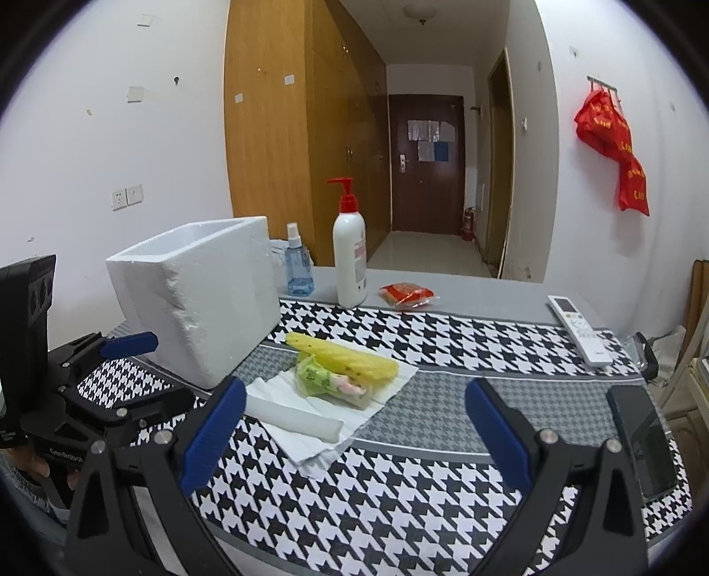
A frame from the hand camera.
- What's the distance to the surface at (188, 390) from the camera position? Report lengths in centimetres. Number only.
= 13.3
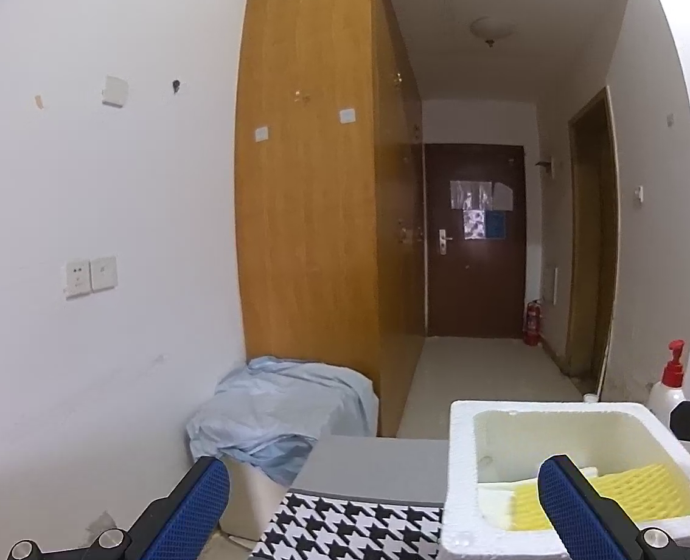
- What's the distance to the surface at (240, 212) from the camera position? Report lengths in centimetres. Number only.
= 151.7
